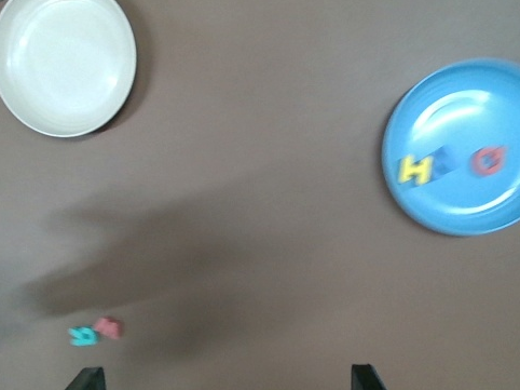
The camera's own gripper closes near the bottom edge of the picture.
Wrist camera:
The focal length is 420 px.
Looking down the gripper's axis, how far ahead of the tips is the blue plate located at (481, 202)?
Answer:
~33.9 cm
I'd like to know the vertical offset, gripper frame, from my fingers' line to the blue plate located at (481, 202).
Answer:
up by 4.2 cm
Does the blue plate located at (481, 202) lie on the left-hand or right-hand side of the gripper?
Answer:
right
